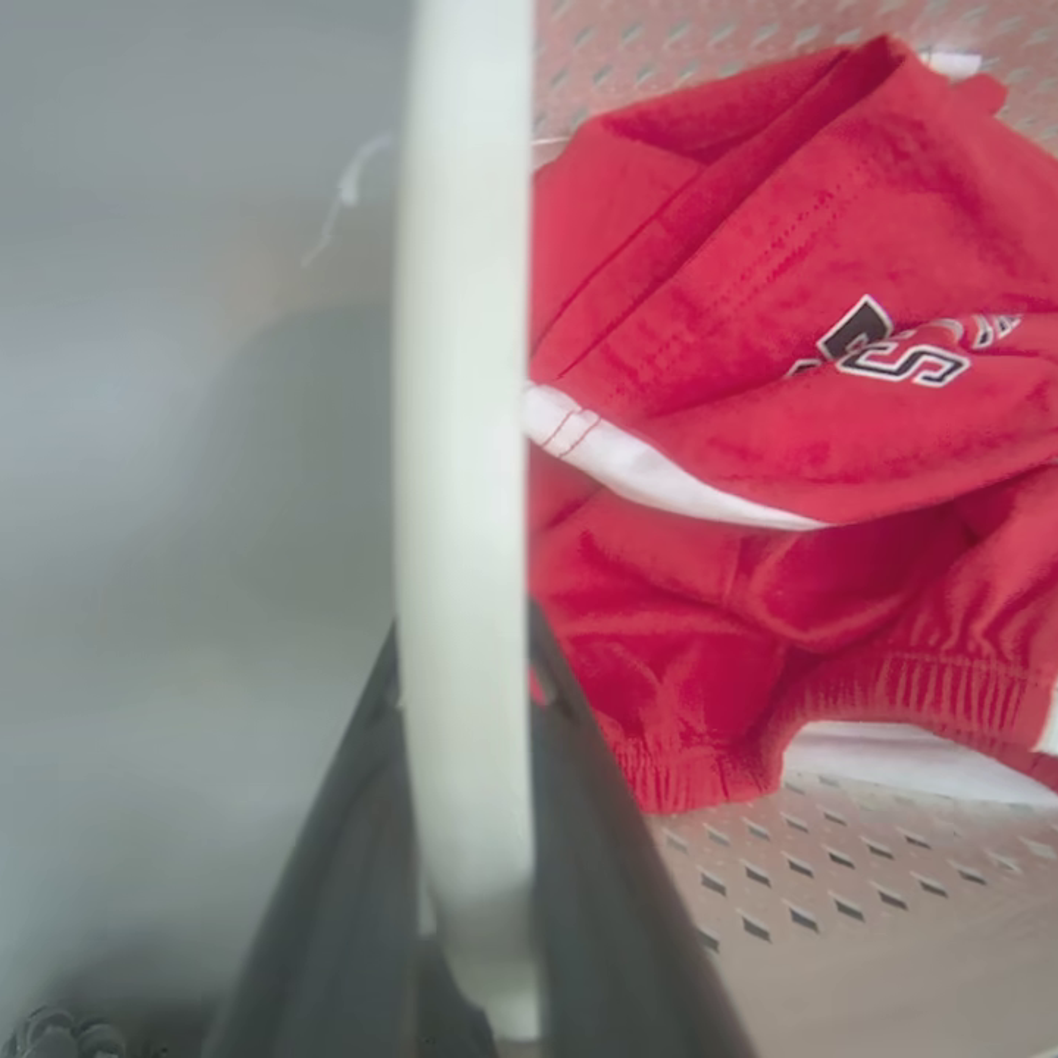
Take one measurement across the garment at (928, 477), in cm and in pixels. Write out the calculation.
True size ~ 15.1 cm
Opposite edges: (916, 725), (949, 83)
Size in the image = sqrt((949 - 916)**2 + (725 - 83)**2) = 643 px
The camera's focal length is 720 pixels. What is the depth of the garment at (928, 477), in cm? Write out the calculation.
Depth = focal length * true size / size in the image = 720 * 15.1 / 643 = 16.9 cm
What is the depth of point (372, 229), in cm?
20.7
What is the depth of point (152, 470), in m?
0.20
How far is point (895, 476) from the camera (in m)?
0.17
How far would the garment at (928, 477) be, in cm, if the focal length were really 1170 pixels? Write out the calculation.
Depth = focal length * true size / size in the image = 1170 * 15.1 / 643 = 27.5 cm
